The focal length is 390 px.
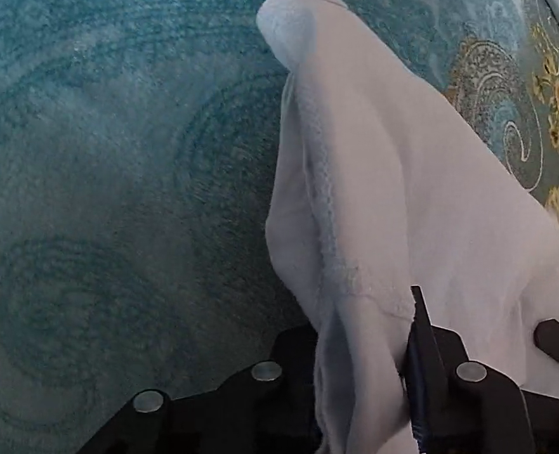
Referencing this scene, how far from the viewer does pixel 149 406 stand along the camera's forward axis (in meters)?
0.074

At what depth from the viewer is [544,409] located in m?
0.063

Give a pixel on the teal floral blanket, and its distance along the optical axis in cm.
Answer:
[40, 66], 9.8 cm

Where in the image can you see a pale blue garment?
[408,205]

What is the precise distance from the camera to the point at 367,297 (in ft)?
0.300

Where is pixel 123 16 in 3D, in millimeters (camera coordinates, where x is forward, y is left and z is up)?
(111, 57, 68)

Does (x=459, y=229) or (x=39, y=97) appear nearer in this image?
(x=39, y=97)

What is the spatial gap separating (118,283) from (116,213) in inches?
0.84

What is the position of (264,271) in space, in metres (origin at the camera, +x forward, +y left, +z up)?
(0.142, 0.006, -0.016)

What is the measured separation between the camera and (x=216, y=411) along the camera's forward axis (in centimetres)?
7.1

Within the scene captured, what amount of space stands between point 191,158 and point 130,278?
0.144 feet

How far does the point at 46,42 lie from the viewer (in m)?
0.098

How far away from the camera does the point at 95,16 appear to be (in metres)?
0.106

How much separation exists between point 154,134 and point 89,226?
0.117 feet

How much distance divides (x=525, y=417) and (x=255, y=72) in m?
0.137

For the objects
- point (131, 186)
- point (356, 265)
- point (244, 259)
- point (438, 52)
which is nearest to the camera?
point (356, 265)

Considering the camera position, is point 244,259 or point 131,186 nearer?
point 131,186

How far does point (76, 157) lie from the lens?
0.351 ft

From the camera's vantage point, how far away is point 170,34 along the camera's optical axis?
0.121 meters
